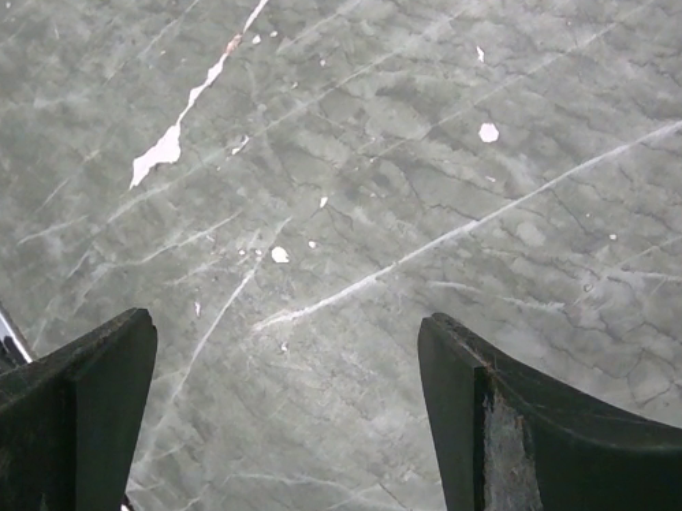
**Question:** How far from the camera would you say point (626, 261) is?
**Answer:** 19.6 cm

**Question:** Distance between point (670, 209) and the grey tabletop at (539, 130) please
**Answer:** 4.9 cm

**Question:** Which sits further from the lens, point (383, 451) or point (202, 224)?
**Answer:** Point (202, 224)

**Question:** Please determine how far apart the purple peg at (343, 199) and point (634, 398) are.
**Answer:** Not visible

